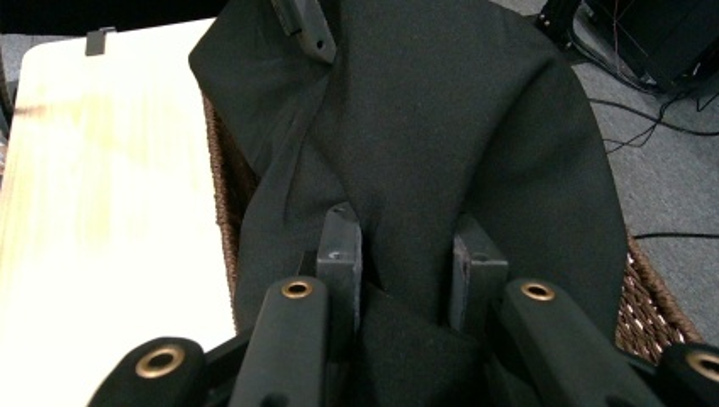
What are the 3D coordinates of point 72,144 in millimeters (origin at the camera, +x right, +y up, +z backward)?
(-323, 66, -412)

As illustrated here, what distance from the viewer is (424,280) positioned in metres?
0.084

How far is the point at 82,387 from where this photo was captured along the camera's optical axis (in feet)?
0.984

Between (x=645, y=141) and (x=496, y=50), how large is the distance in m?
1.530

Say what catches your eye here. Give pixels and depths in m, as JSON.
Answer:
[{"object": "cloth", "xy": [441, 134], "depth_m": 0.090}, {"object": "table", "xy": [102, 195], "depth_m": 0.383}, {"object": "basket", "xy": [648, 306], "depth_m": 0.242}]

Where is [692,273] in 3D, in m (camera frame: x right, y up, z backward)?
(0.950, -0.201, -1.042)

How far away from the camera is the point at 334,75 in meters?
0.119

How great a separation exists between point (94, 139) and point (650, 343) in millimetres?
552

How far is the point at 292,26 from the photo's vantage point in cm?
14.3

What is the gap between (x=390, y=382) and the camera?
7.1 centimetres

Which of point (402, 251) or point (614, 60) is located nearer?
point (402, 251)

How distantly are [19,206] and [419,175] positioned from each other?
1.510 feet

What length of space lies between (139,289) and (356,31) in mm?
332

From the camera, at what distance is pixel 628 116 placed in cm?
132.0

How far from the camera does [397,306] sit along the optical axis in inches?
3.15

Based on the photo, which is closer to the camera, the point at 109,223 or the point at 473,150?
the point at 473,150

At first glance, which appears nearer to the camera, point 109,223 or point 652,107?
point 109,223

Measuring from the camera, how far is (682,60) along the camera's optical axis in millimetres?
1240
